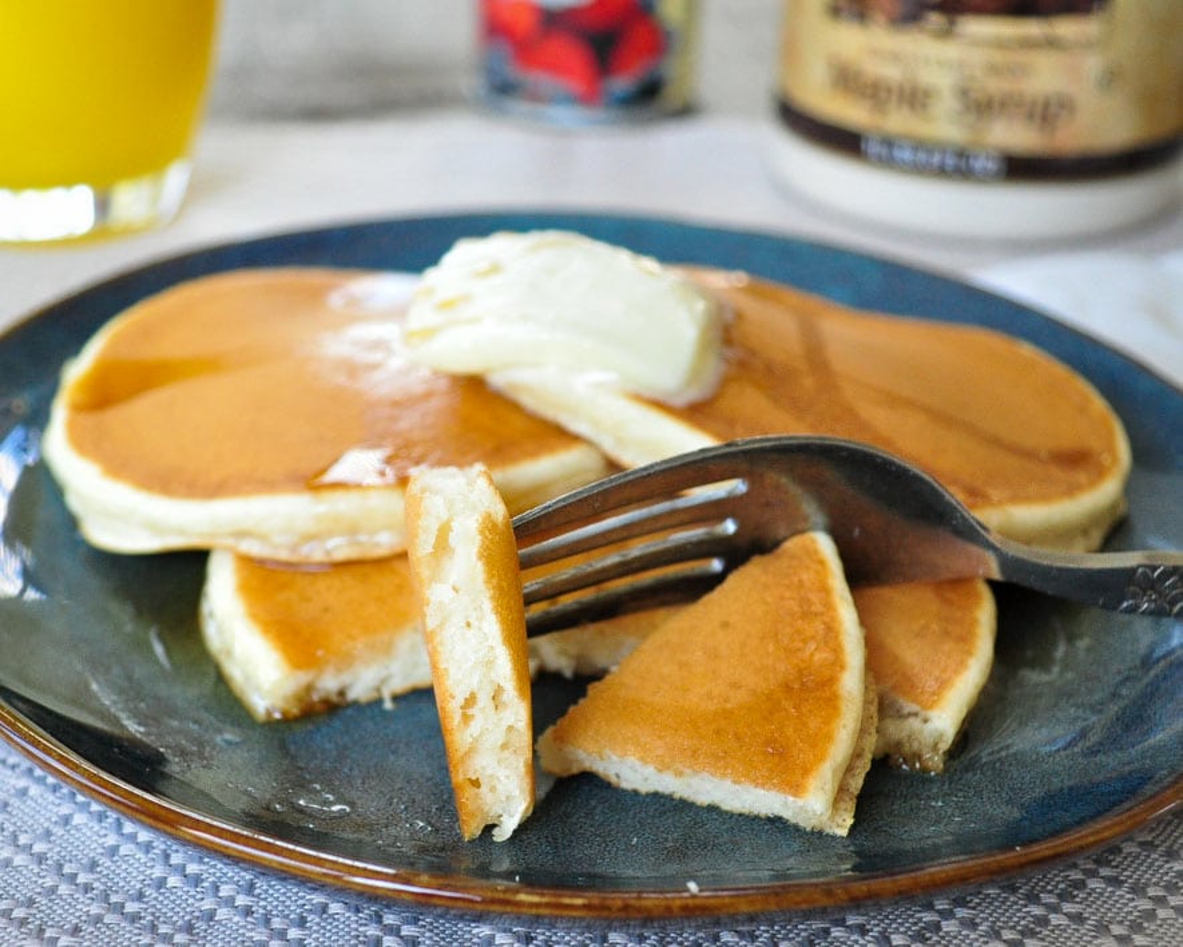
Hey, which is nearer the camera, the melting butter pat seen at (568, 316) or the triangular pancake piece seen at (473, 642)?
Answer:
the triangular pancake piece
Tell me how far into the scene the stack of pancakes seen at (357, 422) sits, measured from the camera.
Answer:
roughly 30.7 cm
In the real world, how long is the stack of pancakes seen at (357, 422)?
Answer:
roughly 15.7 cm
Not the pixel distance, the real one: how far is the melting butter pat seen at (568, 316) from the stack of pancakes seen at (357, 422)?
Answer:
roughly 3.6 cm
